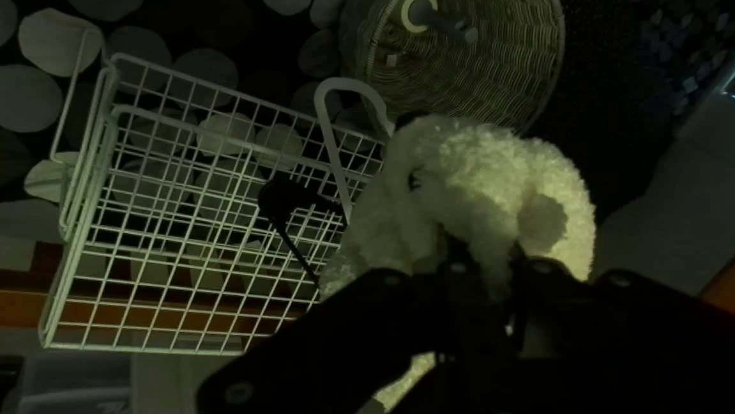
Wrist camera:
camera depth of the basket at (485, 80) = 738 millimeters
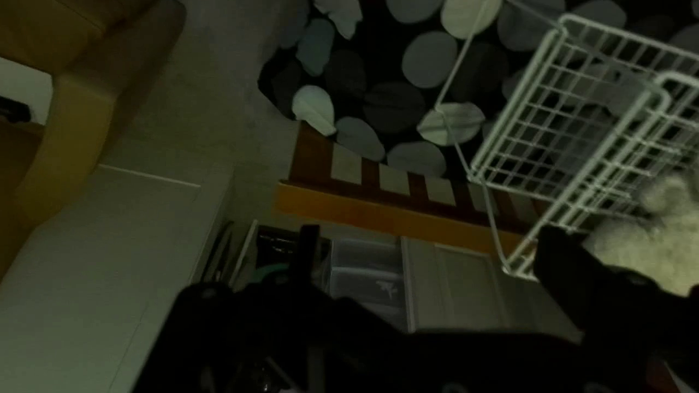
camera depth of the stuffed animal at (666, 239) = 333 millimeters
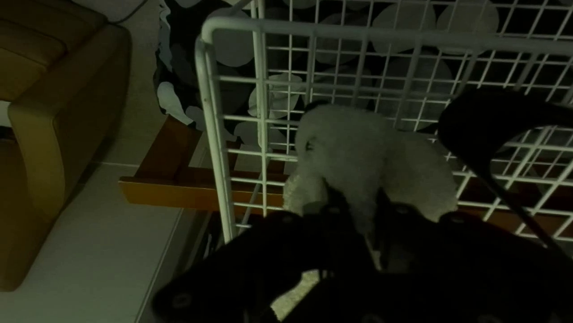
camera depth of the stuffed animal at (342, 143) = 162 millimeters
